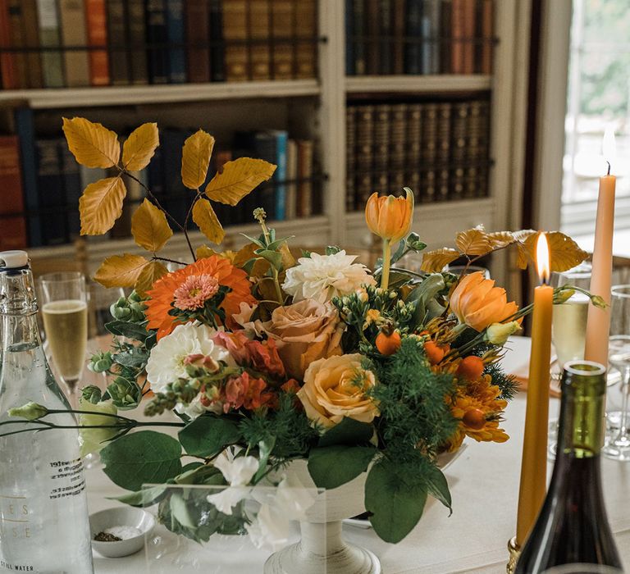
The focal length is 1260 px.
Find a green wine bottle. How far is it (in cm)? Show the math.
Location: (574, 482)
Edge pixels: (564, 562), (587, 361)
Span in pixels = sqrt((587 - 564)**2 + (562 - 361)**2) = 202 px
Real span ~ 15.3 cm
Distance from the camera = focal length * real span / span in pixels = 1260 * 15.3 / 202 = 95.4 cm
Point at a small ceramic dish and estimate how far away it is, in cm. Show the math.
Location: (120, 521)
Edge pixels: (92, 538), (154, 520)
Span in pixels = sqrt((154 - 92)**2 + (538 - 520)**2) = 65 px
Real span ~ 6.6 cm
Distance from the camera = focal length * real span / span in pixels = 1260 * 6.6 / 65 = 127.9 cm
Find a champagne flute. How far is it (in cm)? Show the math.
Location: (66, 324)
Edge pixels: (61, 273), (74, 404)
Span in pixels = sqrt((74 - 61)**2 + (404 - 273)**2) = 132 px
Real span ~ 16.3 cm
Distance from the camera = focal length * real span / span in pixels = 1260 * 16.3 / 132 = 155.6 cm
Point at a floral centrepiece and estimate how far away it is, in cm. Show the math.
Location: (293, 348)
Edge pixels: (112, 315), (510, 389)
Span in pixels = sqrt((510 - 112)**2 + (389 - 315)**2) = 405 px
Real span ~ 34.5 cm
Distance from the camera = focal length * real span / span in pixels = 1260 * 34.5 / 405 = 107.3 cm
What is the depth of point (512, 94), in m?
3.305
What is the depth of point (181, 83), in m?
2.719
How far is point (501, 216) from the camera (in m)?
3.410
